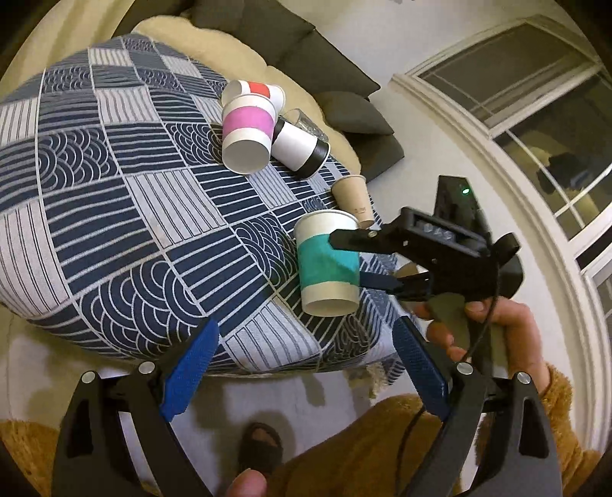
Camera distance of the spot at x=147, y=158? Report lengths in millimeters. 164 mm
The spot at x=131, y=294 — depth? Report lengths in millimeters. 113 mm
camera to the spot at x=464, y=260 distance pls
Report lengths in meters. 0.14 m
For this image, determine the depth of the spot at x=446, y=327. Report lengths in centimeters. 16 cm
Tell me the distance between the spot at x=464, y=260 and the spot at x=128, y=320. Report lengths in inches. 9 in
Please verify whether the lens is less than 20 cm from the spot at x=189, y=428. No
